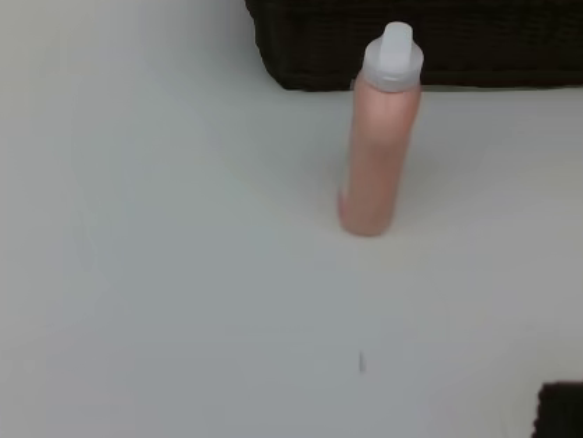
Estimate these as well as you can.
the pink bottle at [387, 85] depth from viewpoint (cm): 39
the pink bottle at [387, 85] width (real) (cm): 3
